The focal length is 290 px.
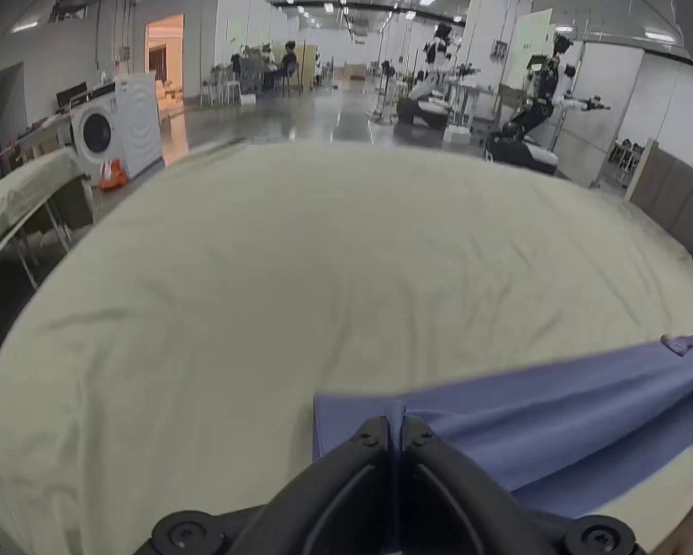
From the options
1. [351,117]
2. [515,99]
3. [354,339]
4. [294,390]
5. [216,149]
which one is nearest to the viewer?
[294,390]

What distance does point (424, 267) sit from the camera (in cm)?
41.1

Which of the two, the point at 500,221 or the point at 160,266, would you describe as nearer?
the point at 160,266

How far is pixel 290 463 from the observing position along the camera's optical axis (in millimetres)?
200

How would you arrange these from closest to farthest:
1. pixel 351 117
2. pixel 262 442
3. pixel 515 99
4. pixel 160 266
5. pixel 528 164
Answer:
pixel 262 442, pixel 160 266, pixel 528 164, pixel 515 99, pixel 351 117

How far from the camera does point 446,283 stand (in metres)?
0.384

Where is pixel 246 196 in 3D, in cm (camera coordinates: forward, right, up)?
(58.3, -21.2, 16.9)

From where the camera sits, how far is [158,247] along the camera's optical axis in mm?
433

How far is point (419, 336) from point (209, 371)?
0.742ft

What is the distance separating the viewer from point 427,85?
3.382m

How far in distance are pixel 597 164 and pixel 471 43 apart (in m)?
4.197

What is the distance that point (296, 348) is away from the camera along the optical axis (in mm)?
292

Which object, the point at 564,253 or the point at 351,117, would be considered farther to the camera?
the point at 351,117

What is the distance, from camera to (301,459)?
20.3cm

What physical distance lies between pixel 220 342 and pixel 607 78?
3.778 metres

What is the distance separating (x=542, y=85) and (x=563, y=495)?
3108mm

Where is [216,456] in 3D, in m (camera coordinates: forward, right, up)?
(0.199, -0.114, -0.143)

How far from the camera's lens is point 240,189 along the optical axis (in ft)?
1.998

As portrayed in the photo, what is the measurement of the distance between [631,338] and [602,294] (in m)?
0.106

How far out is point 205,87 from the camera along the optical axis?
5.214m

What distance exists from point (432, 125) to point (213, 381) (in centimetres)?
421.0

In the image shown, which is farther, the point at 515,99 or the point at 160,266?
the point at 515,99

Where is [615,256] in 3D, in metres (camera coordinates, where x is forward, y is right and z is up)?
(0.500, 0.645, 0.062)
